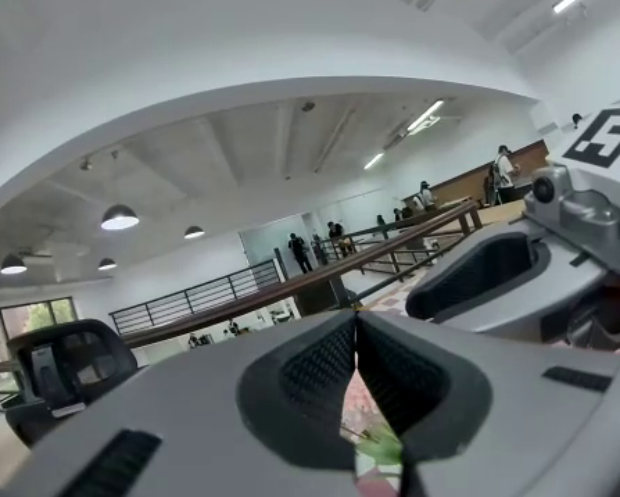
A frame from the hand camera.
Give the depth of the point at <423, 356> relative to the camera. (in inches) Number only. 2.6
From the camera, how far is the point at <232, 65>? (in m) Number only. 0.962
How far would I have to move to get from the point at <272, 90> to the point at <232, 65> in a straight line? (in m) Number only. 0.297
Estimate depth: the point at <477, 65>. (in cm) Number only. 138.6
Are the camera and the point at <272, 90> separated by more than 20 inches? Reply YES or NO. YES.
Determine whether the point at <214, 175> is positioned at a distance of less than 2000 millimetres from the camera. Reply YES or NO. NO.
